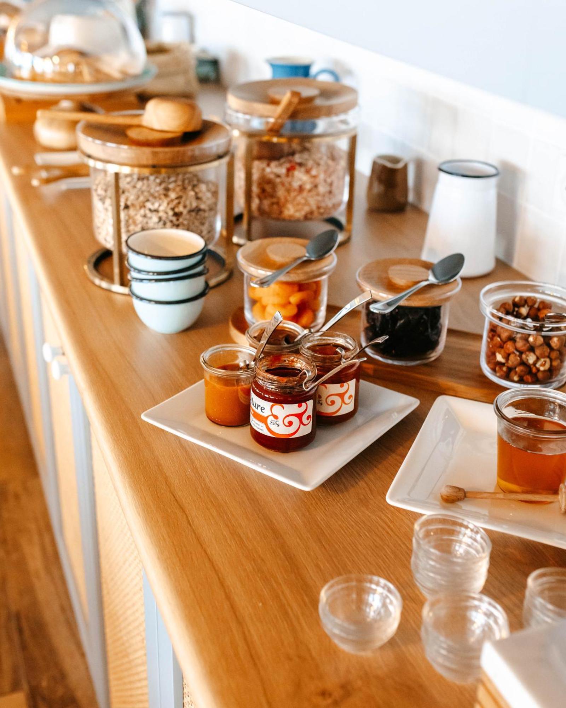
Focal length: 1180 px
The real-world length of the wooden jar lid at x=152, y=154 comes to approximately 0.6 feet.
The image puts the white rectangular plate at x=288, y=463 at a depth of 3.8 feet.
The glass jar of prune at x=409, y=316 measures 0.4 feet across.
Along its longest axis, the wooden spoon at x=149, y=119 measures 0.7 feet.
End to end, the white rectangular plate at x=288, y=463 spans about 0.9 feet.
The length of the white ceramic jar at x=463, y=215 is about 0.5 feet.
